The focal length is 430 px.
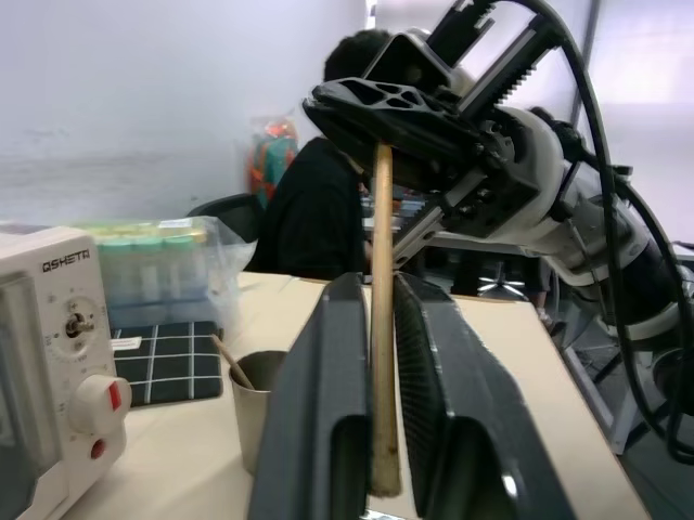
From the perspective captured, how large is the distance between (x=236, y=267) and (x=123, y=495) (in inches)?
13.87

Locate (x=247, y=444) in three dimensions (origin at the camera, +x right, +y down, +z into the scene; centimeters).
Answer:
(-7.6, 14.4, 33.4)

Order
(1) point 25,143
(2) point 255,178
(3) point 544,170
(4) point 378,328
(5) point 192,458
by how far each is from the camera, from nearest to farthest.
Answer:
(4) point 378,328, (3) point 544,170, (5) point 192,458, (1) point 25,143, (2) point 255,178

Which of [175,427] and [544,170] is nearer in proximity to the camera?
[544,170]

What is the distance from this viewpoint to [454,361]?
0.065m

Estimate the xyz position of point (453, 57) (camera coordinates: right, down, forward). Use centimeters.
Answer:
(5.4, -10.1, 20.9)

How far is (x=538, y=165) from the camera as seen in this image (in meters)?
0.200

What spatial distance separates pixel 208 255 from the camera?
0.538 meters

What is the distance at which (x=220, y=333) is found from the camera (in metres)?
0.540

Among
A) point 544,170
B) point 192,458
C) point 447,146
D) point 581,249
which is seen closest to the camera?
point 447,146

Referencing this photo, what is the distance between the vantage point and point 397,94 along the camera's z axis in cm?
15.3

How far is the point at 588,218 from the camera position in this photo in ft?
0.777

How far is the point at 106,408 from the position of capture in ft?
0.910

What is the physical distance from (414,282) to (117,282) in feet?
1.667

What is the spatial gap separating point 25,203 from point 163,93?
15.28 inches

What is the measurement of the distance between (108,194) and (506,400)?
85.2 centimetres

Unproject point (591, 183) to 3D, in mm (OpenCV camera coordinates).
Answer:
(137, -43, 233)

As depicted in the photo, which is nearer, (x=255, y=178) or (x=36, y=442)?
(x=36, y=442)

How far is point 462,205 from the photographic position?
19.2 cm

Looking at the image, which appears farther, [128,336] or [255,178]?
[255,178]

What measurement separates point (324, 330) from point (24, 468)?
264 millimetres

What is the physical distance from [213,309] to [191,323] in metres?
0.032

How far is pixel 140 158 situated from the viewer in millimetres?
838
